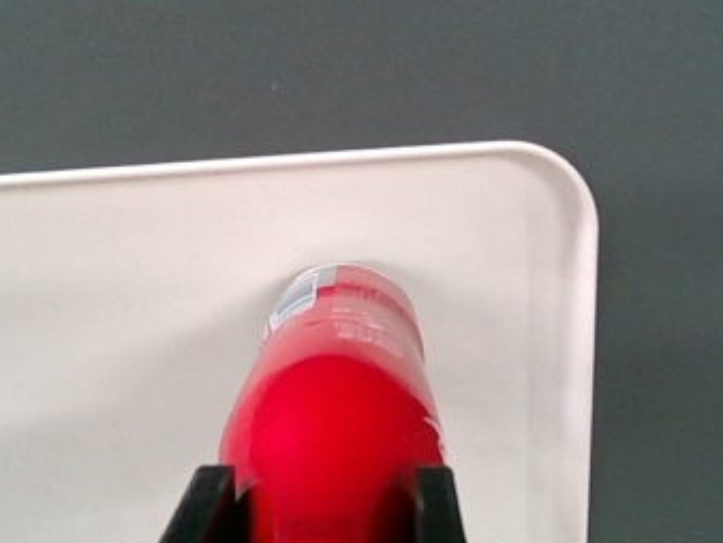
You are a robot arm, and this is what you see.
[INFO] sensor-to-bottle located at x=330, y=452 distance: 144mm
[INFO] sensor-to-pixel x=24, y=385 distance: 286mm
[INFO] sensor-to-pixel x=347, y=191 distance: 275mm
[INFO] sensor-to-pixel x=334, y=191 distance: 275mm
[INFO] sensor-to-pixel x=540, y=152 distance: 275mm
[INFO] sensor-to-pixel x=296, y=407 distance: 156mm
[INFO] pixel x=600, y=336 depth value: 298mm
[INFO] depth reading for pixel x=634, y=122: 281mm
